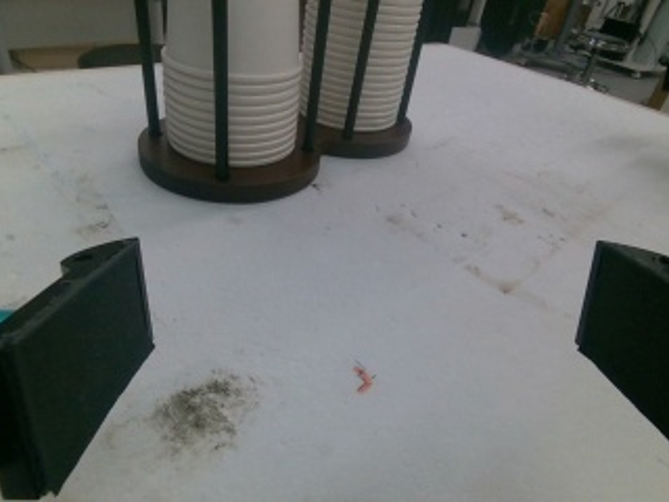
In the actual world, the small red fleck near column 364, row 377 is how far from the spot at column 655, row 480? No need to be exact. 0.10 m
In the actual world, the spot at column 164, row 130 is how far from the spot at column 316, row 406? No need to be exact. 0.20 m
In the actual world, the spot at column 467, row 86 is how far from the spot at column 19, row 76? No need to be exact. 0.43 m
